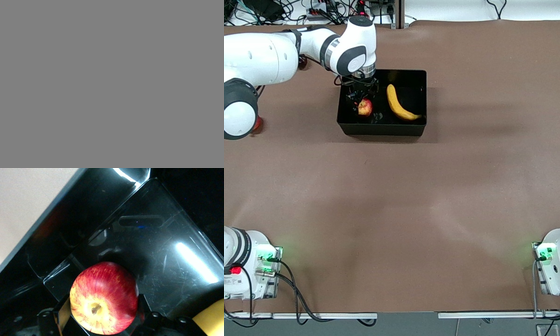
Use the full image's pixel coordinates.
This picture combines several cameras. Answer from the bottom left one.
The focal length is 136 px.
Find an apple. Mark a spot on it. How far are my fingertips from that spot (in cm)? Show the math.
Where the fingertips would meet: pixel (104, 304), depth ≈ 16.4 cm
Apple: pixel (103, 306), depth ≈ 12.5 cm
Forward = object depth − fingertip depth = 12.5 − 16.4 = -3.9 cm
Right of the fingertips ≈ 0.1 cm
Down from the fingertips ≈ -1.3 cm
Total distance = √(forward² + right² + down²) = √((-3.9)² + 0.1² + (-1.3)²) = 4.1 cm
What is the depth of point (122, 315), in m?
0.123
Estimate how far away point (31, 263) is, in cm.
12.8
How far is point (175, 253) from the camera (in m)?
0.162
